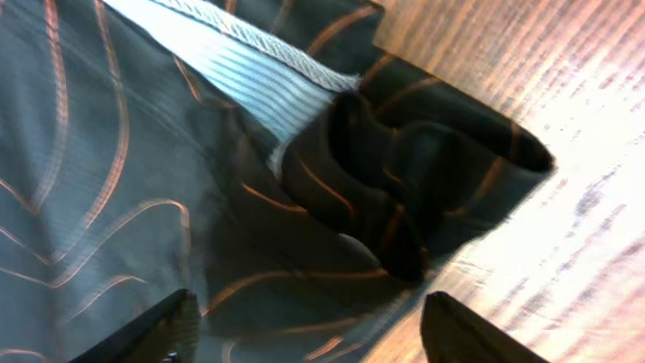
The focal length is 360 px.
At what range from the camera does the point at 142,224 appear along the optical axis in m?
0.118

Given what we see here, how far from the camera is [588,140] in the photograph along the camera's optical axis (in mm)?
87

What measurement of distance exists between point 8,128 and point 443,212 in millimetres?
134

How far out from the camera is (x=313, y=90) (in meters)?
0.090

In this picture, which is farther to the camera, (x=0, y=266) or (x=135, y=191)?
(x=0, y=266)

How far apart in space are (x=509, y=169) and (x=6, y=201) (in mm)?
161

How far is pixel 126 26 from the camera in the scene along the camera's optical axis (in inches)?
3.56

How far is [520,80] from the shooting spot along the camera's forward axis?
8.3cm

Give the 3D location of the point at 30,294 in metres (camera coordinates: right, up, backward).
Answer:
(-0.122, -0.047, -0.144)

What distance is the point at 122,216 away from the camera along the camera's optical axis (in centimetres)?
11.8

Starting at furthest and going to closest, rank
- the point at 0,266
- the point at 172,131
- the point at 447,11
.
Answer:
1. the point at 0,266
2. the point at 172,131
3. the point at 447,11

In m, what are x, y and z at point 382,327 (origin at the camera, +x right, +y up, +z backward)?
(0.019, -0.047, -0.117)

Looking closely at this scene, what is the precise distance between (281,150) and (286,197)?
1.4 centimetres

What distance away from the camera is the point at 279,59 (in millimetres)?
88

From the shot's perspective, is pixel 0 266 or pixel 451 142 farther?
pixel 0 266

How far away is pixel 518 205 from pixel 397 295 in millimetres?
43

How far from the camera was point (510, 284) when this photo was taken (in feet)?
0.357

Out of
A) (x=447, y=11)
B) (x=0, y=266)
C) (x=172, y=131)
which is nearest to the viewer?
(x=447, y=11)

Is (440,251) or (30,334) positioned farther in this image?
(30,334)

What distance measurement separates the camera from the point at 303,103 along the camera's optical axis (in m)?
0.092

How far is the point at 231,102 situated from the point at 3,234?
11.1 centimetres

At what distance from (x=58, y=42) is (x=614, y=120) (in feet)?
0.468

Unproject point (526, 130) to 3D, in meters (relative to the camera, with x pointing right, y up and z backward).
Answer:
(0.049, 0.012, -0.087)
